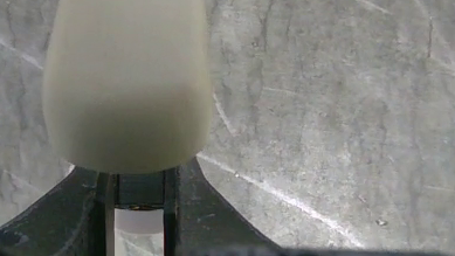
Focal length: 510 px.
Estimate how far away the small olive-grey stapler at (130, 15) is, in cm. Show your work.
Real size ~ 2.8 cm
Edge pixels: (55, 15), (206, 15)
Apparent size = 206 - 55 = 151 px
Depth = focal length * real size / apparent size = 510 * 2.8 / 151 = 9.5 cm
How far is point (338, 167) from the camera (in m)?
0.186
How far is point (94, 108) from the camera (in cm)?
8.1
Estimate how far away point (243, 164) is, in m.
0.185
